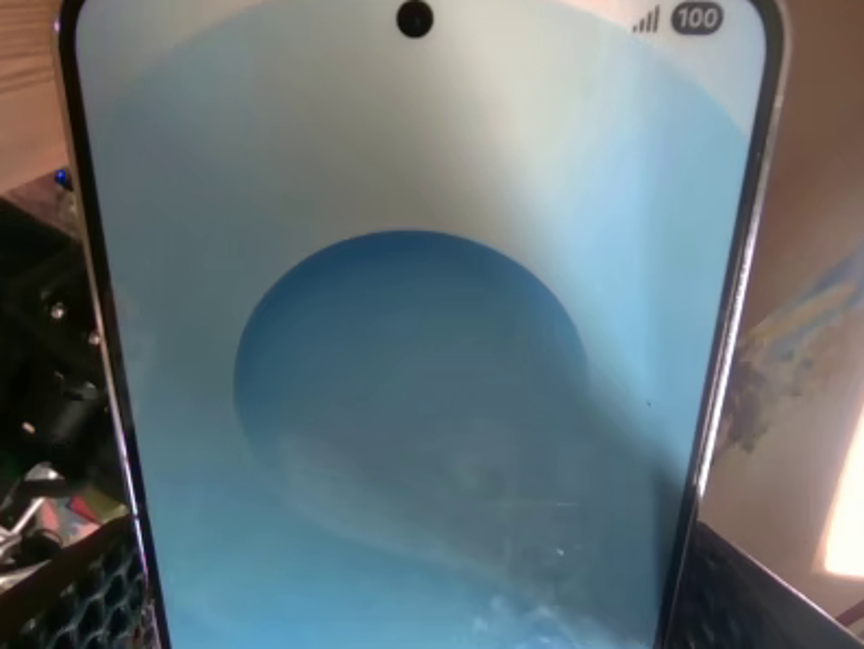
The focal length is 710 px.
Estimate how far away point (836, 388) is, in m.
2.082
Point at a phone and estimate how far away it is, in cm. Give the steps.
Pixel: (421, 151)
Edges: (101, 324), (734, 324)
Span in pixels = 734 - 101 = 633 px
Physical span ≈ 7.5 cm
Distance = focal length * physical span / span in pixels = 710 * 7.5 / 633 = 8.4 cm
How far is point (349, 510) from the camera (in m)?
0.093
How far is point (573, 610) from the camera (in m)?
0.098
